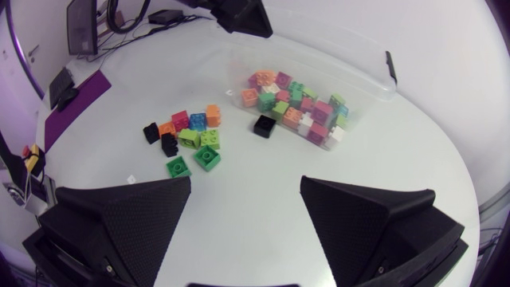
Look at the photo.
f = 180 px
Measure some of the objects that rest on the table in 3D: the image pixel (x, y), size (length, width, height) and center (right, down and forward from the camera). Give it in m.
black toy brick: [264, 126]; [0.037, 0.032, 0.020]; [0.018, -0.029, 0.338] m

